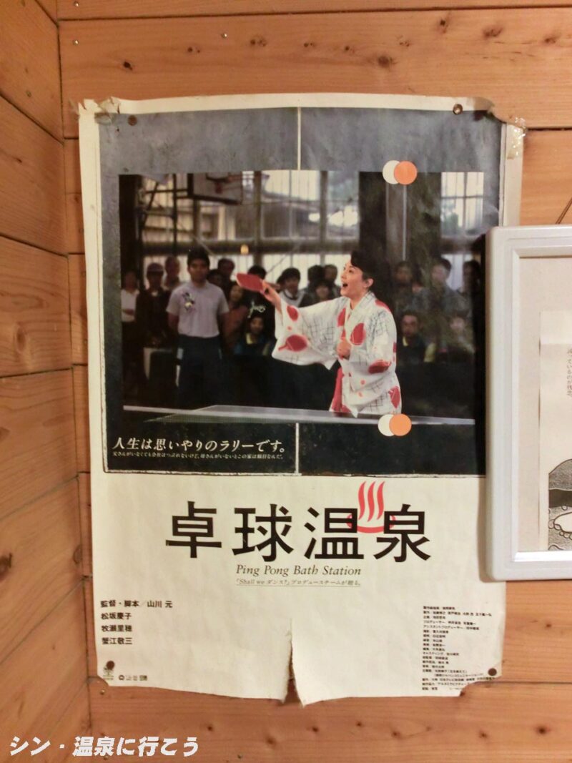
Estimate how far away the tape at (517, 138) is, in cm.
60.7
